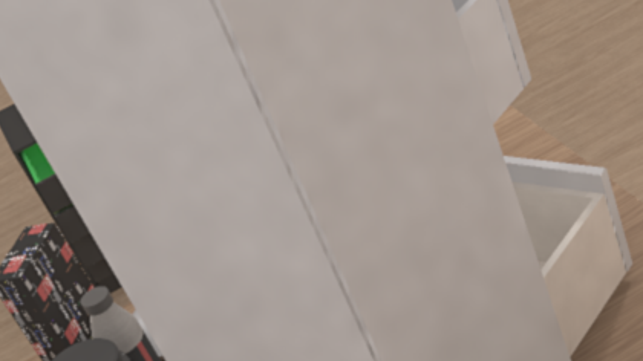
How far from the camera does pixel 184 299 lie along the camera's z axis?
105.7 centimetres

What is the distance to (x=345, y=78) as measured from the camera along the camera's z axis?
86.8cm

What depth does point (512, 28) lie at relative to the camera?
3.417 feet

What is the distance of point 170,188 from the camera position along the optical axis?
0.950 m

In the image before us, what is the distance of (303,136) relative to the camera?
843 mm

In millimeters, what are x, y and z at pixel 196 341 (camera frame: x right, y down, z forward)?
(-109, 141, 1097)

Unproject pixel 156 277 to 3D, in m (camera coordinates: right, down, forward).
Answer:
(-0.138, 0.082, 1.062)

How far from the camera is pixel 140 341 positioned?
1308 millimetres

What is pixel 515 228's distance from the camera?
1.054 metres

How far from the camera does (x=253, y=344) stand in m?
1.036

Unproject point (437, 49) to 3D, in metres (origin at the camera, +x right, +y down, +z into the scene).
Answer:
(0.088, -0.099, 0.943)

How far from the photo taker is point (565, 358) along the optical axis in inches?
45.08
